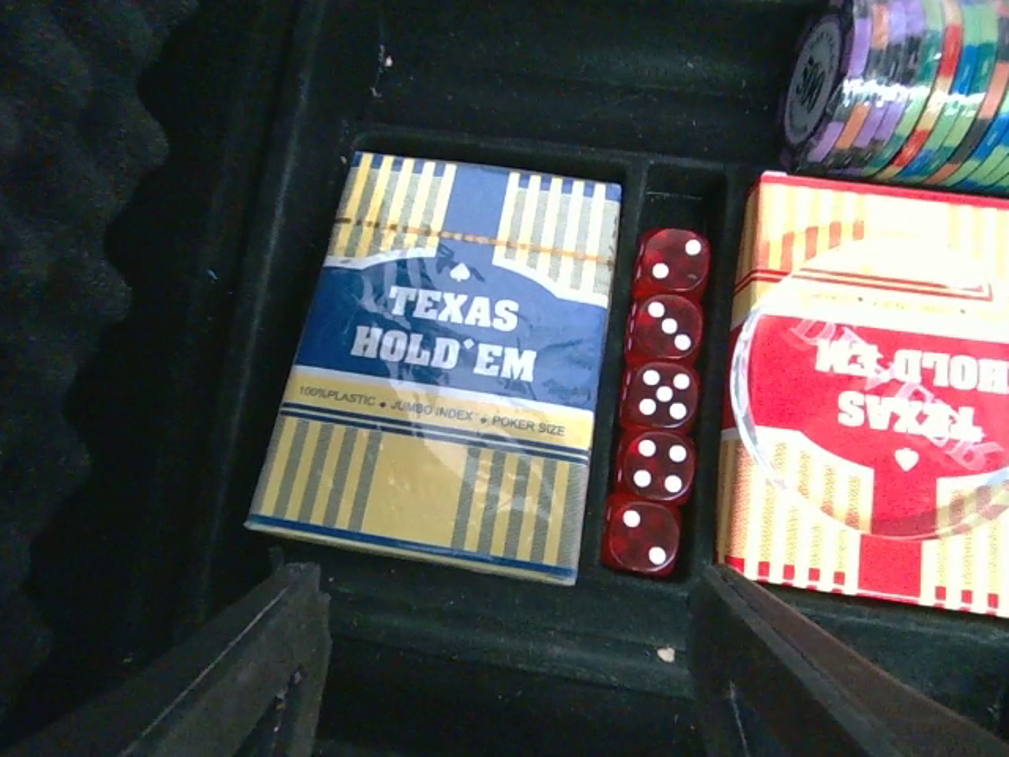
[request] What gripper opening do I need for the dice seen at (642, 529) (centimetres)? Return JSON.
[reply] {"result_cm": 1.6}
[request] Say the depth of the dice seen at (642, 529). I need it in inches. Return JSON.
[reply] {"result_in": 5.4}
